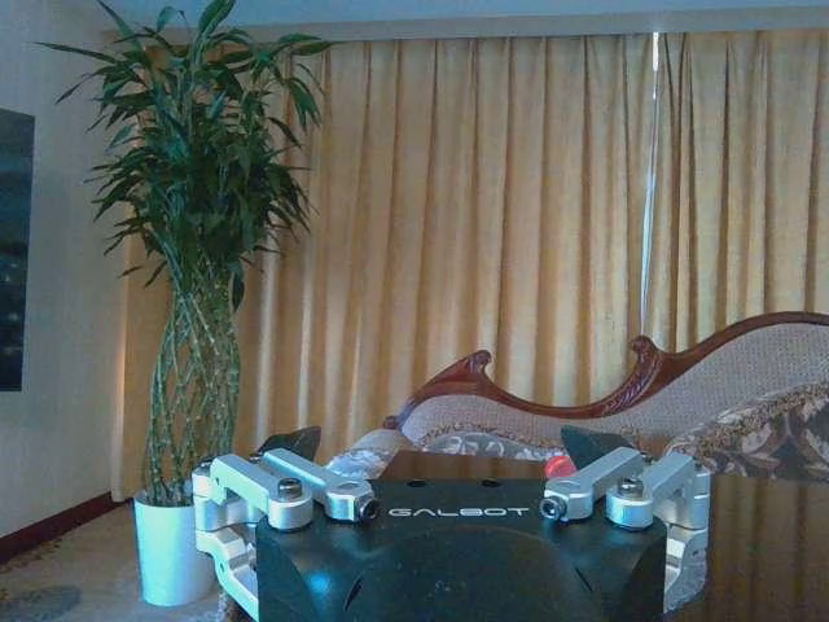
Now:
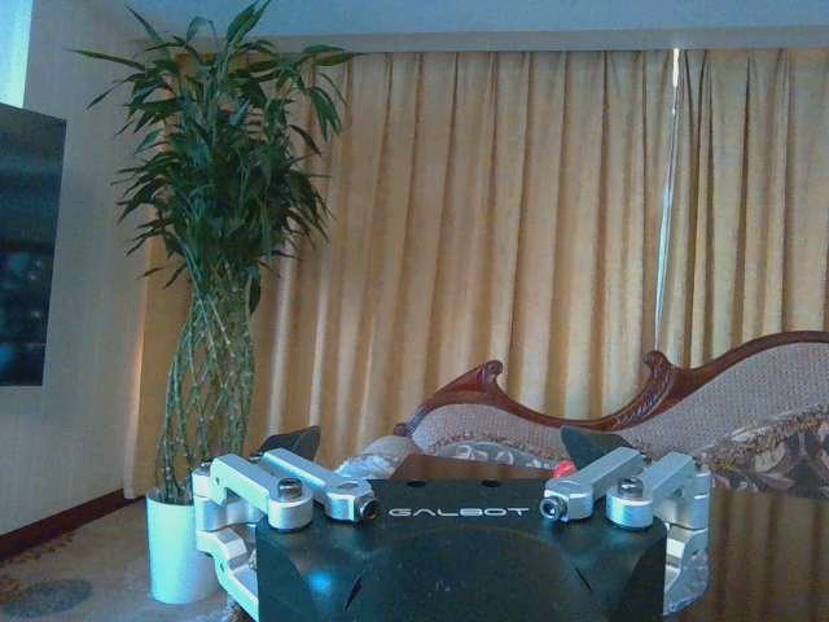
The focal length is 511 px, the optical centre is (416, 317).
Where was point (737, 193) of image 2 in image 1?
[719, 177]
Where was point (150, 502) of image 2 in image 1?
[138, 504]
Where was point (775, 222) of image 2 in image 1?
[756, 204]
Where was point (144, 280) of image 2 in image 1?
[123, 280]
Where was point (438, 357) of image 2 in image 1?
[426, 348]
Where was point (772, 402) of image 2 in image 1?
[757, 383]
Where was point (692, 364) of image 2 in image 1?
[678, 348]
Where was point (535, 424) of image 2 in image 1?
[524, 413]
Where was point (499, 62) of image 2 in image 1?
[479, 49]
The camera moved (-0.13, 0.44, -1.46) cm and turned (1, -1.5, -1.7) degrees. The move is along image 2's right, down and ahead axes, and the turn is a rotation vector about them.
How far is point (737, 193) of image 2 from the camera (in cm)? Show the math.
In image 1: (719, 177)
Lens distortion: small
Corrected for the turn = (719, 177) rotated by (-1, 1.5, 1.7) degrees = (740, 194)
Shift in x = 740 - 737 = 3 px, too small to triangulate
Depth by eye ≈ 226.5 cm
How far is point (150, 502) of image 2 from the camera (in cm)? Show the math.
In image 1: (138, 504)
Lens distortion: small
Corrected for the turn = (138, 504) rotated by (-1, 1.5, 1.7) degrees = (148, 503)
Shift in x = 148 - 150 = -2 px, too small to triangulate
Depth by eye ≈ 167.7 cm
